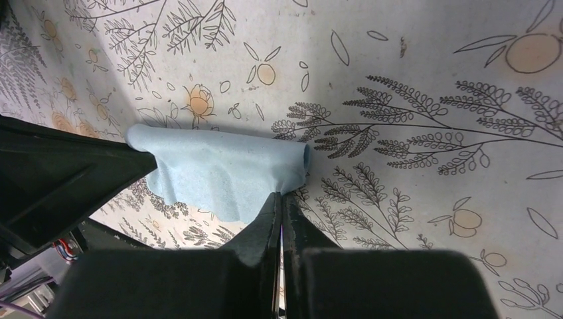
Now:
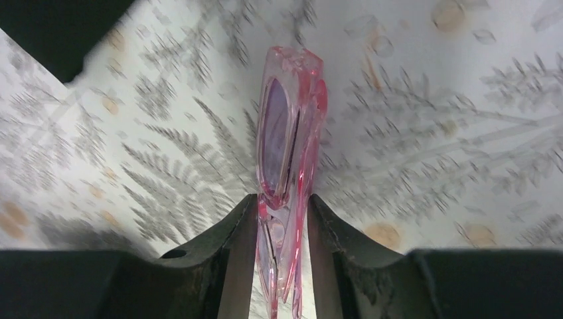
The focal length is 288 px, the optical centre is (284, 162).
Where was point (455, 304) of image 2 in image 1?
on the gripper
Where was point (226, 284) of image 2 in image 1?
on the gripper
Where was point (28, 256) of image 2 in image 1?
on the gripper
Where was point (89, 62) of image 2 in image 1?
out of view
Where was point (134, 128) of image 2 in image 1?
out of view
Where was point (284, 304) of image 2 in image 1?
out of view
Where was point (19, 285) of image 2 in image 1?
on the gripper
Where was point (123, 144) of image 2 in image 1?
out of view
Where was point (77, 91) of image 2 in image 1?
out of view
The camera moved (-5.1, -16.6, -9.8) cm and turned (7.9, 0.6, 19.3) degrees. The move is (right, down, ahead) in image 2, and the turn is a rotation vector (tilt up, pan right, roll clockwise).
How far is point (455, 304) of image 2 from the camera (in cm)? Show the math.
Match in image 1: it moves with the camera, so can't triangulate
Depth by eye ≈ 2.9 cm
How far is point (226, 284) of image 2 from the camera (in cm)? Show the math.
Match in image 1: it moves with the camera, so can't triangulate
Depth by eye ≈ 6.6 cm
